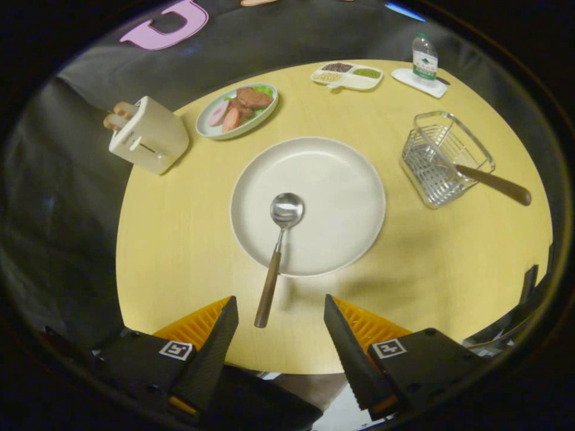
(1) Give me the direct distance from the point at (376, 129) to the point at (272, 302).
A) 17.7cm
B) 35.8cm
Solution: B
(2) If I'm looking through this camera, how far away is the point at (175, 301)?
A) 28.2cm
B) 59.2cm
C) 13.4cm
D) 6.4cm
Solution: A
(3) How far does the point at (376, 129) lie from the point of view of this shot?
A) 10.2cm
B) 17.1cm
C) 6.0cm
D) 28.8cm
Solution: D
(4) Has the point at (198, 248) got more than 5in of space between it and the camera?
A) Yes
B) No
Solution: A
